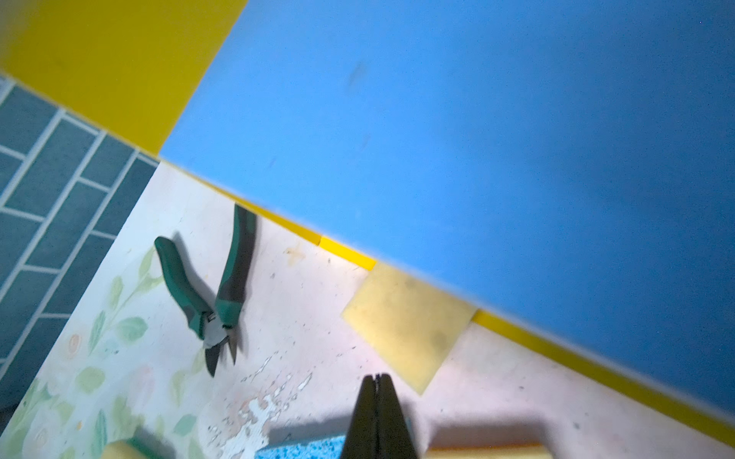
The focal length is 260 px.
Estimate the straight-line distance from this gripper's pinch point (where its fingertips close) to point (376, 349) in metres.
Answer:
0.079

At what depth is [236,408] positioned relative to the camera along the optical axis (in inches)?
8.94

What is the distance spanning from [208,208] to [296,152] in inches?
11.20

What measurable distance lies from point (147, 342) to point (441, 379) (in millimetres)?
314

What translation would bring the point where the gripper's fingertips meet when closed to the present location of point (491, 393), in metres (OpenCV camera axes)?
(0.078, 0.043, 0.075)

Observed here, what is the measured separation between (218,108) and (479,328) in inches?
7.50

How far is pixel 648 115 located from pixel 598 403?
167mm

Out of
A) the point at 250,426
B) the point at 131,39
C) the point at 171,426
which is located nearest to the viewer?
the point at 131,39

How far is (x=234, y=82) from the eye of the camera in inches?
4.18

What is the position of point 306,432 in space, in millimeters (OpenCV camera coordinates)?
(-53, 141, 202)

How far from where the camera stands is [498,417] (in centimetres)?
16.5

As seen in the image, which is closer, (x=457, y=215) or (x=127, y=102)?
(x=457, y=215)

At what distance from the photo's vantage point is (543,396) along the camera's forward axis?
6.30 inches

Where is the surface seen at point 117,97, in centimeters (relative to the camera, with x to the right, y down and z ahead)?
(-9.5, -4.9, 9.6)

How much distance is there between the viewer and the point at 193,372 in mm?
253

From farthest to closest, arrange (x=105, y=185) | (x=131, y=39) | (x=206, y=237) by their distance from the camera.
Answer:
1. (x=105, y=185)
2. (x=206, y=237)
3. (x=131, y=39)

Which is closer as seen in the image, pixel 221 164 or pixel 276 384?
pixel 221 164

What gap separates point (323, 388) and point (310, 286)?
7.9 centimetres

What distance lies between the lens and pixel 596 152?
55 millimetres

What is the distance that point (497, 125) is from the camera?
2.51 inches

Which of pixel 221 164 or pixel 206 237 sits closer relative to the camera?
pixel 221 164

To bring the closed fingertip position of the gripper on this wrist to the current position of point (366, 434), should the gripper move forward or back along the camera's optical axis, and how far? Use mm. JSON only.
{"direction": "back", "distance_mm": 27}

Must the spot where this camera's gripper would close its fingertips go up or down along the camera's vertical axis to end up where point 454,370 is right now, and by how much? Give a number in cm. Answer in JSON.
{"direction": "down", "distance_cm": 3.5}

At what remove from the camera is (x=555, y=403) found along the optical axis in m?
0.157

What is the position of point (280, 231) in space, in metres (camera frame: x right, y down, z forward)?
(-0.095, -0.007, 0.263)

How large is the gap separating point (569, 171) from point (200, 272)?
1.091 ft

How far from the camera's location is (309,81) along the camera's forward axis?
9.1cm
